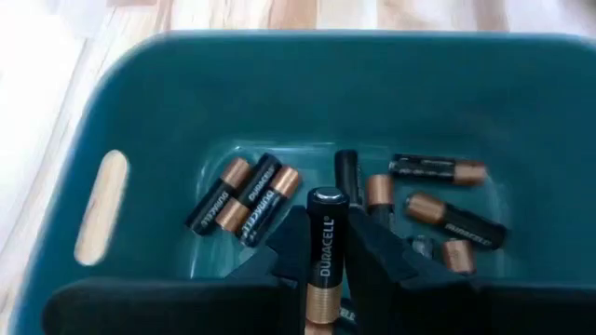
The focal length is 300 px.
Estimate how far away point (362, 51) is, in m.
0.122
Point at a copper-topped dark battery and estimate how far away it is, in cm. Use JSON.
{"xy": [199, 222], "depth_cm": 16.5}
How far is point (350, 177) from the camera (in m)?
0.165
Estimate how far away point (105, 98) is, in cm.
12.1
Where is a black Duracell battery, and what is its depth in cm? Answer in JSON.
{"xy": [328, 201], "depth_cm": 9.4}
